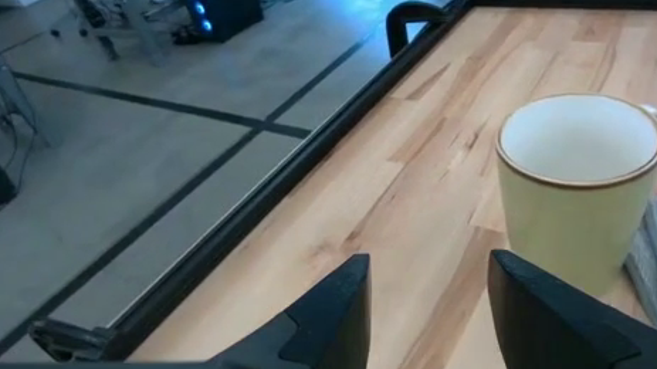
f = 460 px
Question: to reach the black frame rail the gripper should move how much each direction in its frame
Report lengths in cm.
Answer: 24.6 to the left, 16.9 down, 18.5 forward

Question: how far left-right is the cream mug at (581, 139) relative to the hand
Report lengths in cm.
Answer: 10.8 to the right

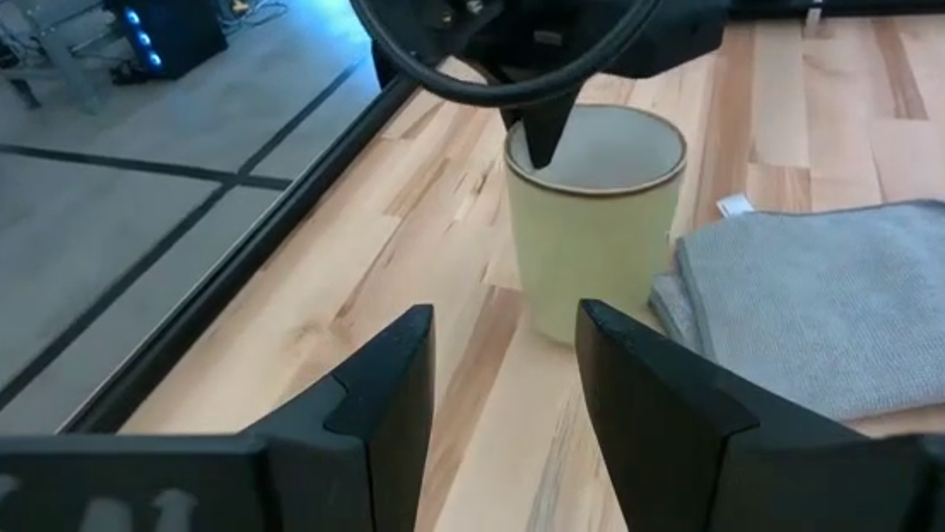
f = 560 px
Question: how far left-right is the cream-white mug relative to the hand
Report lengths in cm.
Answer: 5.5 to the right

